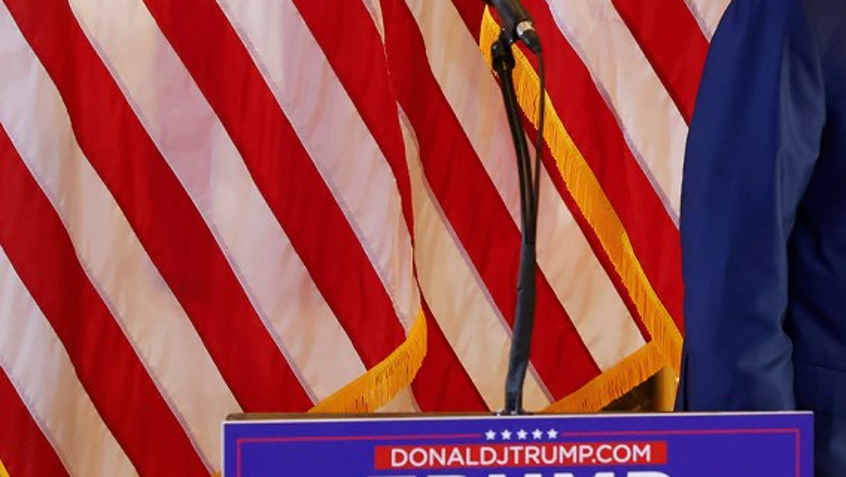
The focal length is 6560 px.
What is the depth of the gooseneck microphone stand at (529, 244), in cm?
624.0
